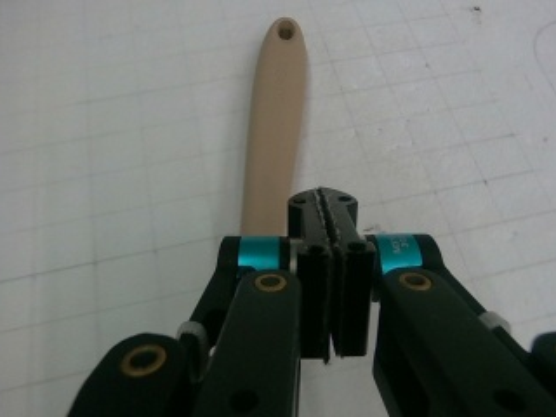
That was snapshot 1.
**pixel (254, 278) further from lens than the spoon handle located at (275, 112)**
no

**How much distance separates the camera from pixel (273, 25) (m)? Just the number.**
0.18

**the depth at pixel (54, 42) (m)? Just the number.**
0.19

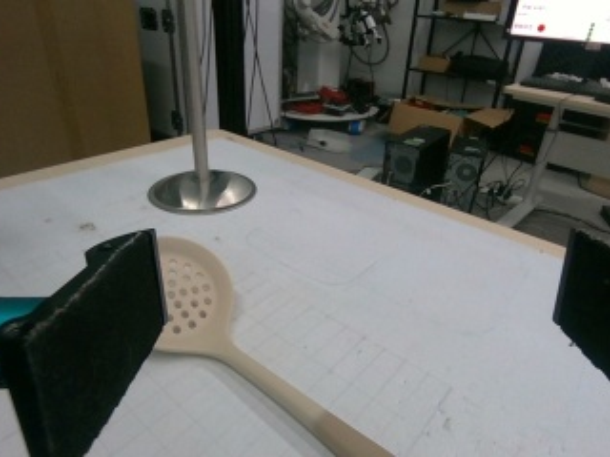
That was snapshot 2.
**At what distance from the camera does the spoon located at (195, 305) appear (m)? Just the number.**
0.36

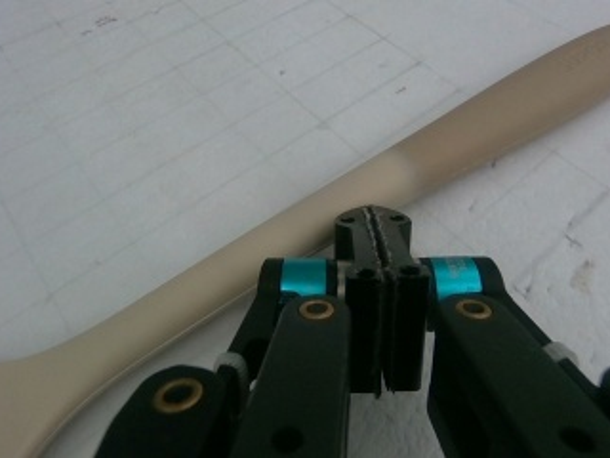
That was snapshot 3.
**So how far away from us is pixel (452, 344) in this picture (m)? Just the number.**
0.06

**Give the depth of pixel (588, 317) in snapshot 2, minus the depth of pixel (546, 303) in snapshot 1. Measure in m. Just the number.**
-0.07

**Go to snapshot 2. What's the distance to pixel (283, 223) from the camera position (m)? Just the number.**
0.51

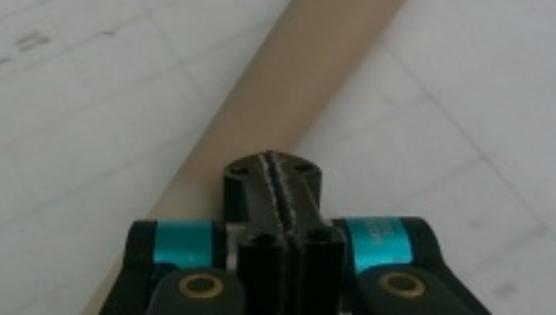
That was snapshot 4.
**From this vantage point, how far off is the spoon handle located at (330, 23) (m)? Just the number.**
0.11

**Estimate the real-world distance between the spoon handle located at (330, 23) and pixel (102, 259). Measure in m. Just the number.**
0.07

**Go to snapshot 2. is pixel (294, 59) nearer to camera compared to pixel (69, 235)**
no

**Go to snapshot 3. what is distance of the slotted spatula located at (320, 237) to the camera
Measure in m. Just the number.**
0.10

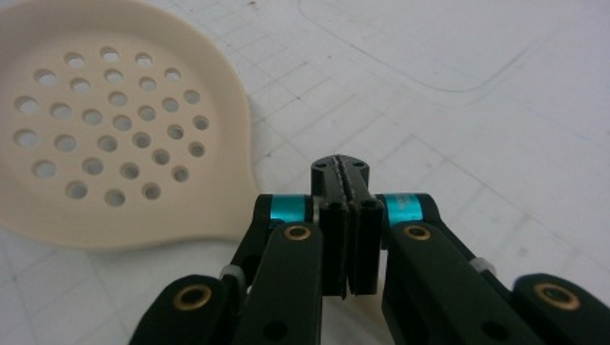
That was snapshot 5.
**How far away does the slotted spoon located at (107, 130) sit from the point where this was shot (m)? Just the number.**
0.11

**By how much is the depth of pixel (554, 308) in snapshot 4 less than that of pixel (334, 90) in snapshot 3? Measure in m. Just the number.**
0.03

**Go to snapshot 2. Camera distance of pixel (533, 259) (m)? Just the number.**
0.46

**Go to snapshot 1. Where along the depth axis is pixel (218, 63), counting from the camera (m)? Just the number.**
0.19

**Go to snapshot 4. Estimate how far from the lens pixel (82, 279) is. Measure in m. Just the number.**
0.11

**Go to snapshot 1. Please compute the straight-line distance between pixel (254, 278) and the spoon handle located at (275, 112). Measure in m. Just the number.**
0.11

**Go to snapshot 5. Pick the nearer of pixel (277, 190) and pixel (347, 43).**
pixel (277, 190)

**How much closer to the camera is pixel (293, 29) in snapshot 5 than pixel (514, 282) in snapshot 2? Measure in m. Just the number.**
0.22

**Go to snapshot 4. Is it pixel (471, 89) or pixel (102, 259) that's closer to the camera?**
pixel (102, 259)

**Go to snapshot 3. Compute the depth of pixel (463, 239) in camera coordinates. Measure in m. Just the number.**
0.11

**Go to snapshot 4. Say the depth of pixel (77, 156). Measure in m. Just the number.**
0.12

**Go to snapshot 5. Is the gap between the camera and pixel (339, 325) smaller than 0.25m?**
yes

